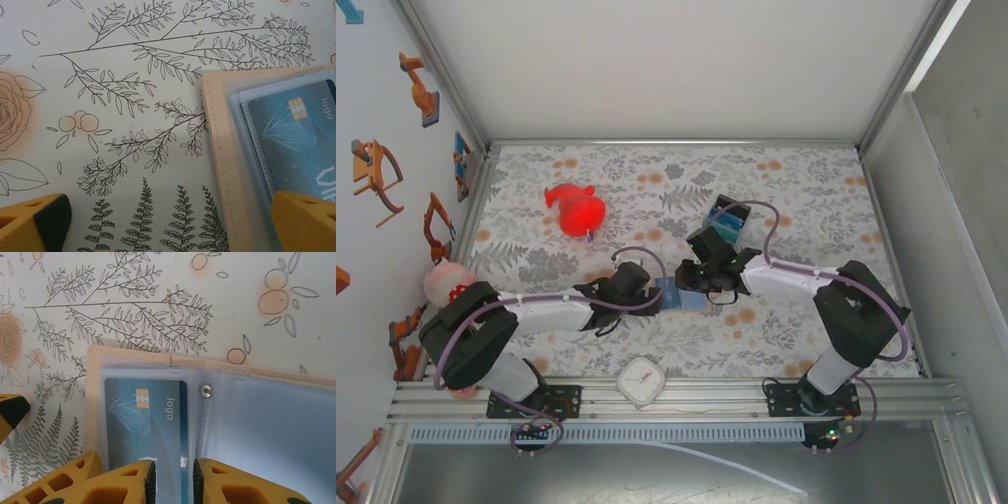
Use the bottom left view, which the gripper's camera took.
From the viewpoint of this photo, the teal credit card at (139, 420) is 139 millimetres away.
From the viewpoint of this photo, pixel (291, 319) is 108 millimetres away.
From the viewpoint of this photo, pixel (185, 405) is 126 millimetres away.
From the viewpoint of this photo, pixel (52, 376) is 190 millimetres away.
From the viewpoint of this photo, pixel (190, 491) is 129 millimetres away.
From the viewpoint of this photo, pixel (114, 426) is 148 millimetres away.
